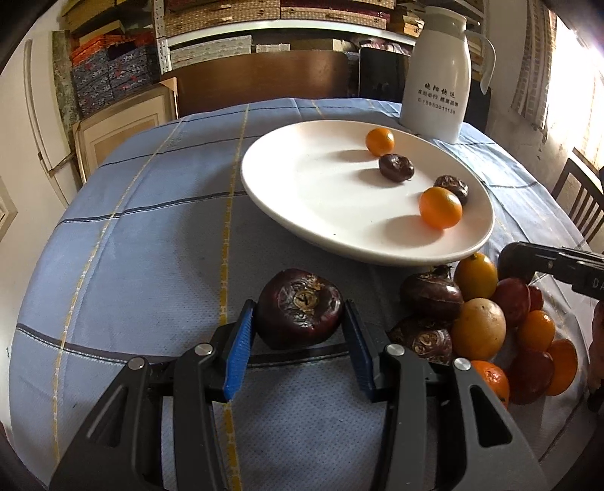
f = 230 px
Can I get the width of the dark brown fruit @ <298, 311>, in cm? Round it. approximately 4 cm
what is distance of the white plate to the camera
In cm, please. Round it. approximately 23 cm
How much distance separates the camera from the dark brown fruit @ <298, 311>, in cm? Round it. approximately 10 cm
